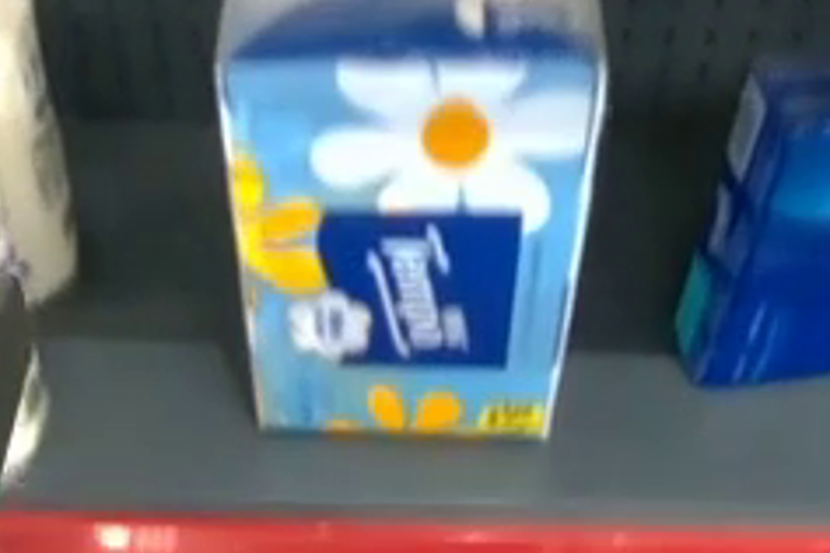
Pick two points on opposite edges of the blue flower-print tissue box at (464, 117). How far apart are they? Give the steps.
True size ≈ 13.0 cm
Opposite edges: (225, 117), (600, 117)
Size in the image = 600 − 225 = 375 px
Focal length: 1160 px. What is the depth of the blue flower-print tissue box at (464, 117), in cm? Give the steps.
Distance = focal length × true size ÷ size in the image = 1160 × 13.0 ÷ 375 = 40.2 cm
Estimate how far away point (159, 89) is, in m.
0.675
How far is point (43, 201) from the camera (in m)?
0.556
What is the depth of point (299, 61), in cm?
39.2
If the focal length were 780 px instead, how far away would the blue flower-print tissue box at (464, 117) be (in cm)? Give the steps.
Distance = focal length × true size ÷ size in the image = 780 × 13.0 ÷ 375 = 27.0 cm
